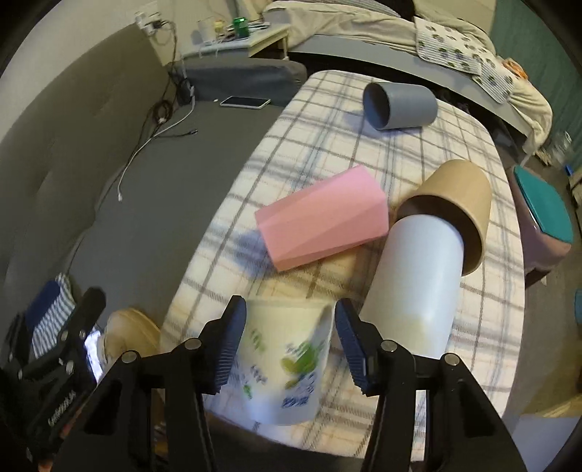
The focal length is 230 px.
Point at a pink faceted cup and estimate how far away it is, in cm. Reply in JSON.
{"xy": [324, 222], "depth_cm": 15.6}
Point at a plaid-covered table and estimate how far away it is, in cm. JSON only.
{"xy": [327, 120], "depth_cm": 28.4}
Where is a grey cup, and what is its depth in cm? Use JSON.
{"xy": [400, 105], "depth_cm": 22.2}
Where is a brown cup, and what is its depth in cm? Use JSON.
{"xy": [463, 188], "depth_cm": 13.2}
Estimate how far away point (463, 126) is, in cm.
28.7
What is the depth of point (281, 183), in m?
0.238
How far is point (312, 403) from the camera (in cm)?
11.6
